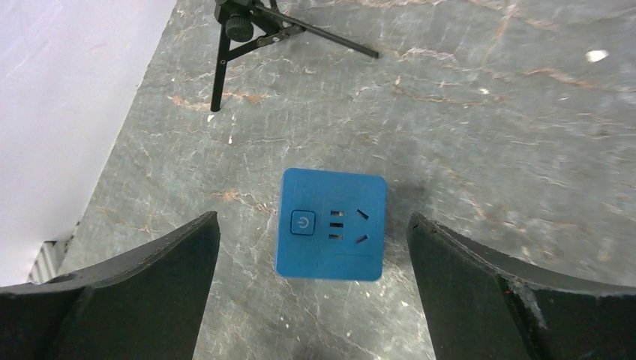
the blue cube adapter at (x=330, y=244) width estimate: 5.7 cm
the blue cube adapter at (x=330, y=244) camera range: 17.5 cm
